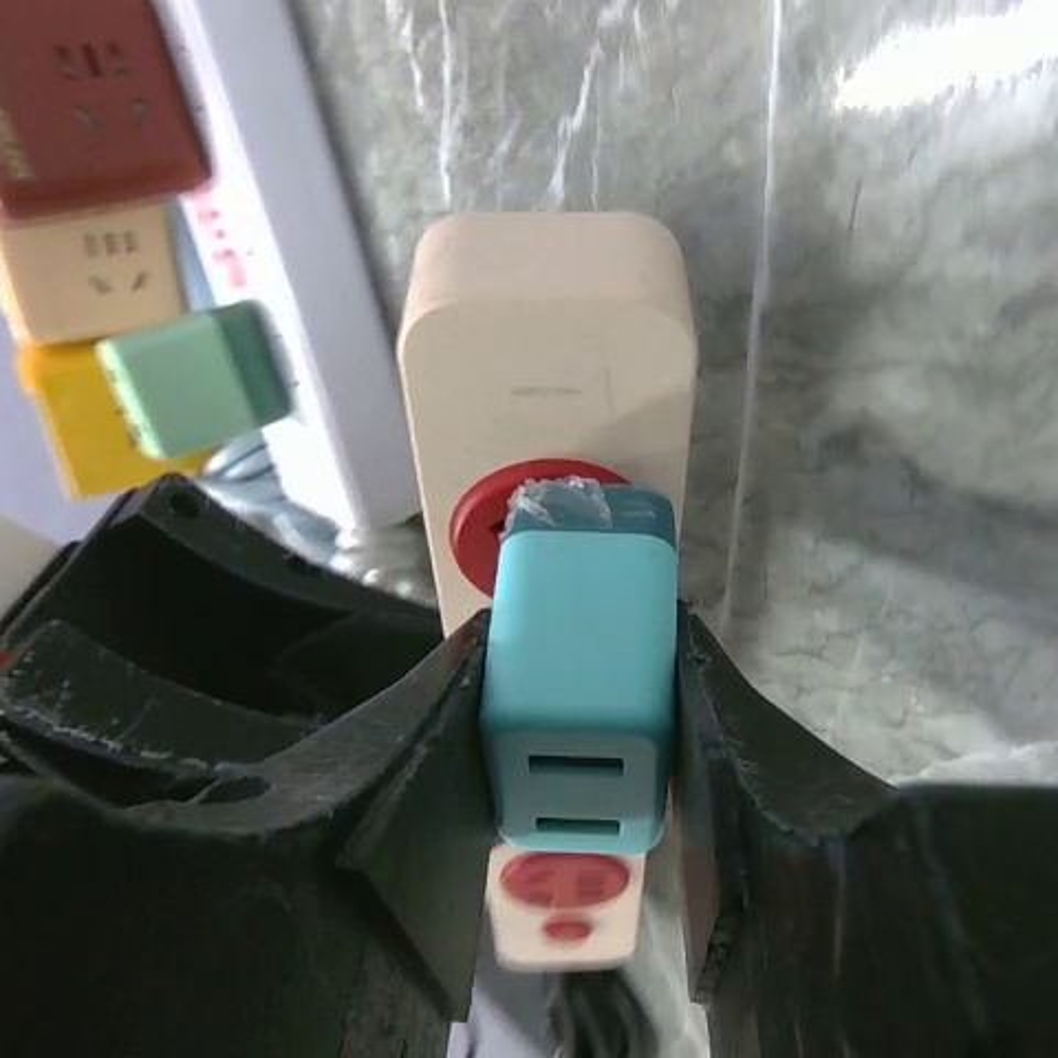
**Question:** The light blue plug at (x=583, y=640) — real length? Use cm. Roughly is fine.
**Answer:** 6

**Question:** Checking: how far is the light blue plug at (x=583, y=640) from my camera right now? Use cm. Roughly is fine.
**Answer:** 12

